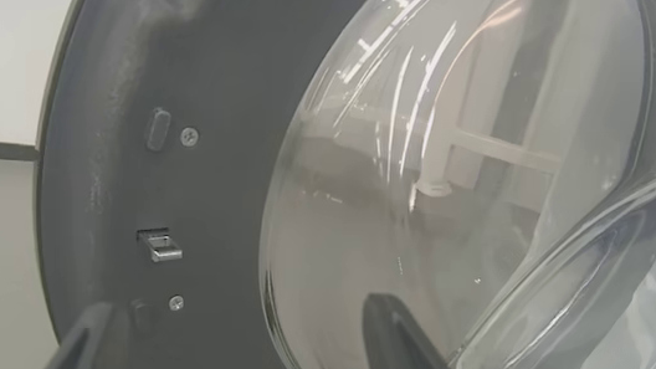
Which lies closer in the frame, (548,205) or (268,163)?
(268,163)

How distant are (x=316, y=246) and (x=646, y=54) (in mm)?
204

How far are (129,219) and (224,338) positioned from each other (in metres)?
0.067

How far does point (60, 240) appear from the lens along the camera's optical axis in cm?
18.5

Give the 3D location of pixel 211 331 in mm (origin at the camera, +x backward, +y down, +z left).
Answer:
(-226, 56, 44)

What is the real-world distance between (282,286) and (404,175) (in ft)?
0.208

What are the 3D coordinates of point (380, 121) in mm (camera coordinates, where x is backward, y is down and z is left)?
(-227, -23, -19)

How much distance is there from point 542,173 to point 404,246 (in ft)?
0.253

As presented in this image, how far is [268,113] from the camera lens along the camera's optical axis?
0.214 m

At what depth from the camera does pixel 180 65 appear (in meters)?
0.192

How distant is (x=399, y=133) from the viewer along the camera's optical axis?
0.231 metres

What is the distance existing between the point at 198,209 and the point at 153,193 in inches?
0.70

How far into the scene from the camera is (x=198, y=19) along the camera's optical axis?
19.4cm

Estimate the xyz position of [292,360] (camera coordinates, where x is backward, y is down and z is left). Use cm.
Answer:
(-25.1, 7.4, 1.5)

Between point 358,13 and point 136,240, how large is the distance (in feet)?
0.382

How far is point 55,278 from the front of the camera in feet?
0.615

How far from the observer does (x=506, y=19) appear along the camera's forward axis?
24.7cm

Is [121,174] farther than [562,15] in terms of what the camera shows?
No

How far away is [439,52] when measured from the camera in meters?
0.235

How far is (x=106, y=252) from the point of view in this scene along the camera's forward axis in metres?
0.189
